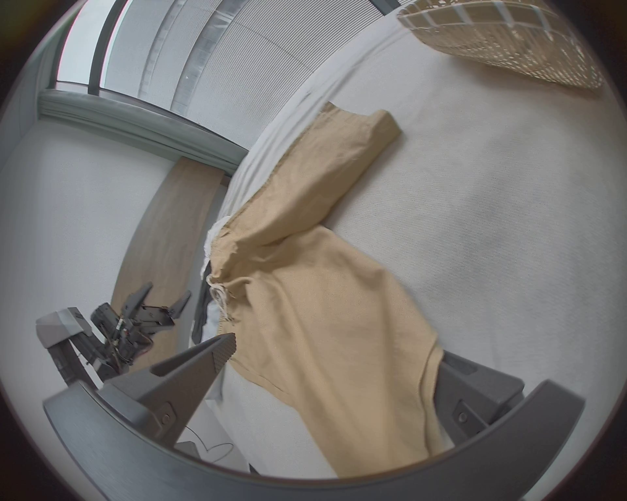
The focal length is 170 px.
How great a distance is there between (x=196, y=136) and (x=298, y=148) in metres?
1.153

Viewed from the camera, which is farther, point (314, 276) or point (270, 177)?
point (270, 177)

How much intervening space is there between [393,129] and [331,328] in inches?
7.46

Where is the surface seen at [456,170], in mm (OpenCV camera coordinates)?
(99, -56, 88)

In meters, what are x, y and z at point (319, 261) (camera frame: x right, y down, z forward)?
(0.006, 0.011, 0.175)

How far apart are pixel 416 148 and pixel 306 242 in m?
0.141

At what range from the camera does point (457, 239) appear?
8.3 cm

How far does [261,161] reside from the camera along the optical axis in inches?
21.80

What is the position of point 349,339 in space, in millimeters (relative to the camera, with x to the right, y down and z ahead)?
(29, 70, 124)

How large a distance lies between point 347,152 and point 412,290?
0.134 metres

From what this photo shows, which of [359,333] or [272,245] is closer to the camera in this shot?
[359,333]

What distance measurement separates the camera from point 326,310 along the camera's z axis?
0.497 ft

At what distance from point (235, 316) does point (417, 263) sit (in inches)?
13.43

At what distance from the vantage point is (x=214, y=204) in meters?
1.138

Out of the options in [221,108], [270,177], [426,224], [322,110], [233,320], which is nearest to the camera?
[426,224]

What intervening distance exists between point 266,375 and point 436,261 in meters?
0.233

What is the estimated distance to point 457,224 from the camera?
0.276ft

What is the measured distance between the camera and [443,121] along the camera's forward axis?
0.098 m

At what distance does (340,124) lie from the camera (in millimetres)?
222

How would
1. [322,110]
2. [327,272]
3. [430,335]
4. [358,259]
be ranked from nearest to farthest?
[430,335] < [358,259] < [327,272] < [322,110]

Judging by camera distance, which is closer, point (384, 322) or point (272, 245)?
point (384, 322)

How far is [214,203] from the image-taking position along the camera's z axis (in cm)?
114.3

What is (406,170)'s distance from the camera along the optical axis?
122 mm
